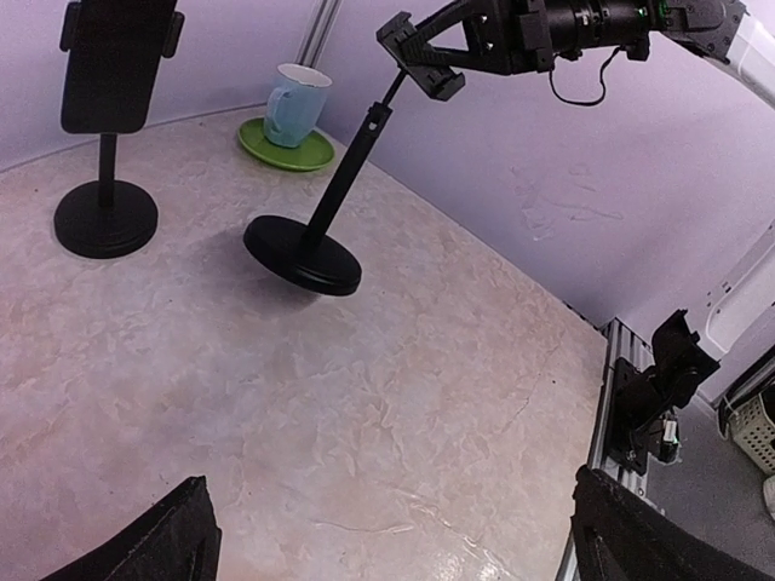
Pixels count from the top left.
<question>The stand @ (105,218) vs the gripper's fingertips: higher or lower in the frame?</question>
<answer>higher</answer>
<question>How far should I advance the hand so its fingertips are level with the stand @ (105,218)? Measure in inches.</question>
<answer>11.1 in</answer>
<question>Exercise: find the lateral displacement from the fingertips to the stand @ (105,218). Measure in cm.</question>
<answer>27.3 cm left</answer>
